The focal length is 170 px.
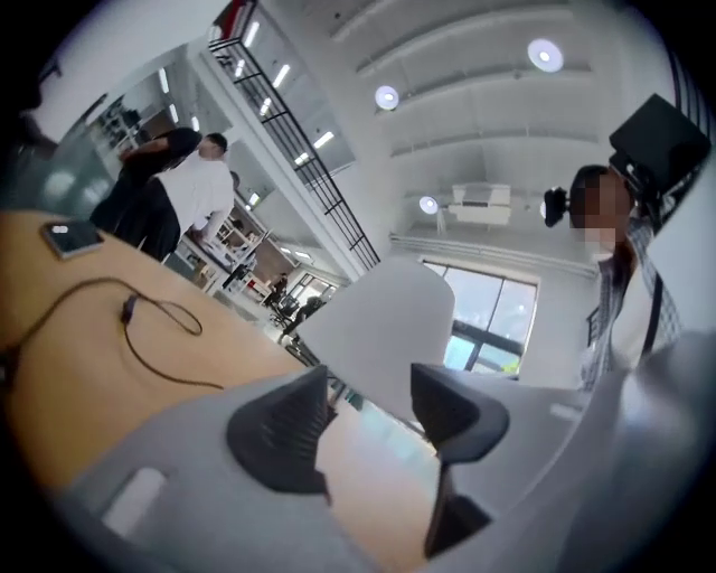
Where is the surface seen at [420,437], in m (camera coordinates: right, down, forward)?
(1.016, 2.772, 2.354)

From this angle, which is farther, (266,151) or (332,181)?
(332,181)

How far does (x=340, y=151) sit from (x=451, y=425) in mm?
5461

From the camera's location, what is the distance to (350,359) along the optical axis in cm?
14.5

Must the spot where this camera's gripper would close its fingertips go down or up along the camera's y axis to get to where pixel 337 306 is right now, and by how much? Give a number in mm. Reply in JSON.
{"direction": "up", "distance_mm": 30}

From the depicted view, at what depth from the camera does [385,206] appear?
485.6 cm

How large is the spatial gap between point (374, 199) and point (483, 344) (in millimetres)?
4593

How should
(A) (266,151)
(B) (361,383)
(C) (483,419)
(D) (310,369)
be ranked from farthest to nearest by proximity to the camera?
(A) (266,151), (B) (361,383), (D) (310,369), (C) (483,419)

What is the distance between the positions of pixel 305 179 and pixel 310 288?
3.564 meters

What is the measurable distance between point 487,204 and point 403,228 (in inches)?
117.42

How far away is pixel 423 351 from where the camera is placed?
165mm

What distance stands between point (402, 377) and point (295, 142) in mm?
4573

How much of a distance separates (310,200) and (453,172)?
3.373 metres

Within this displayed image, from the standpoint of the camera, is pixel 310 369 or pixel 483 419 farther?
pixel 310 369

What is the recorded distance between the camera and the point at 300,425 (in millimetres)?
73

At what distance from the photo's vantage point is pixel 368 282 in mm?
200

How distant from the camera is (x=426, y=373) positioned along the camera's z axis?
9.3 cm

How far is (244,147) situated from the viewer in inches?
85.34

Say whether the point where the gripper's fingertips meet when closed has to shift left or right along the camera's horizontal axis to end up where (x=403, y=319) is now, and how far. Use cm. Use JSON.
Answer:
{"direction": "right", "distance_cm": 3.3}

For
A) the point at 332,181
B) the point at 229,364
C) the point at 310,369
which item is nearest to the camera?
the point at 310,369

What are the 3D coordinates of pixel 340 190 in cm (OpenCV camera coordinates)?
(-59.6, -239.4, 393.4)

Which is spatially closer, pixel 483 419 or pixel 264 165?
pixel 483 419

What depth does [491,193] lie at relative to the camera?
278.7 centimetres

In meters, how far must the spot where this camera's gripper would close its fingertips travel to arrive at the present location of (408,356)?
0.064

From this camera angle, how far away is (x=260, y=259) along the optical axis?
4910mm

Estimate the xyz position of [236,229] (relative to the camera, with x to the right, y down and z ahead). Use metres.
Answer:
(-2.289, -0.987, 2.525)

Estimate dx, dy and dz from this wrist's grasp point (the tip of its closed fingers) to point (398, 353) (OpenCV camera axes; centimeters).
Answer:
(2.6, 1.4, 4.7)
